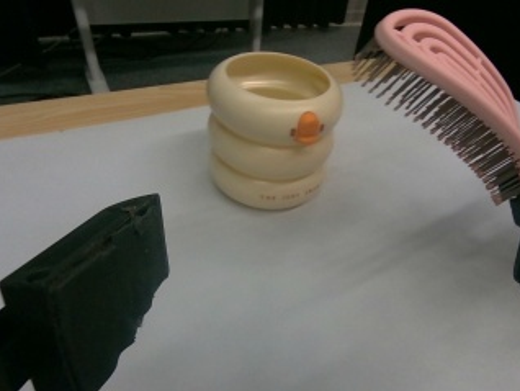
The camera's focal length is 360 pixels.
I'd like to know the width of the cup. [millimeters] Digits only.
Answer: 94
Next: the cup or the brush, which is closer to the camera?
Answer: brush
Please give distance of the cup seen at (x=273, y=133) from the brush seen at (x=453, y=90). [millimeters] Digits only.
Answer: 119
